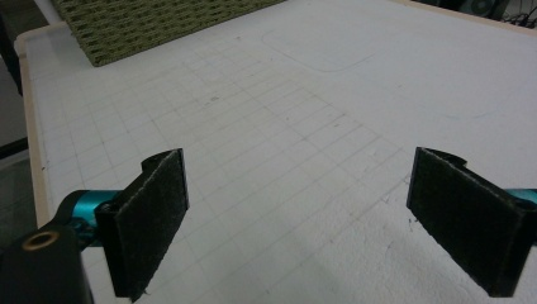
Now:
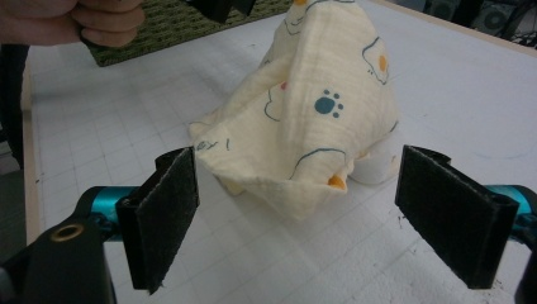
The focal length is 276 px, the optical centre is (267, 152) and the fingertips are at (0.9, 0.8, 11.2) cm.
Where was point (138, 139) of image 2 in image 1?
[134, 127]
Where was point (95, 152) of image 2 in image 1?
[95, 140]
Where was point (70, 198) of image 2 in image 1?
[73, 181]
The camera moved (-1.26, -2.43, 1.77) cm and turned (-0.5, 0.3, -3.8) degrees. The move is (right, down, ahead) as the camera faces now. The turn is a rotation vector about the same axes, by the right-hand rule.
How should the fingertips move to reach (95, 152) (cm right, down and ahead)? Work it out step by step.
Same point in image 1: (95, 140)
Lens distortion: small
Without the rotation = (95, 140) rotated by (0.5, -0.3, 3.8) degrees = (94, 126)
Disparity in y = 126 - 152 = -26 px
Pixels from centre = 126 - 152 = -26 px
Depth = (focal length × move down - pixels from centre × move ahead) / disparity = (276 × (-2.43) - (-26) × 1.77) / (-26) = (-670.68 - (-46.02)) / (-26) = -624.66 / (-26) = 24.0 cm
Right of the camera = (x - centre x) × depth / focal length = (95 - 267) × 24.0 / 276 = -15.0 cm
Down from the camera = (y - centre y) × depth / focal length = (152 - 152) × 24.0 / 276 = 0.0 cm
Offset = (right, down, depth) - fingertips = (-15.0, 0.0, 24.0) - (0.9, 0.8, 11.2) = (-15.9, -0.8, 12.8) cm
Between the fingers? no
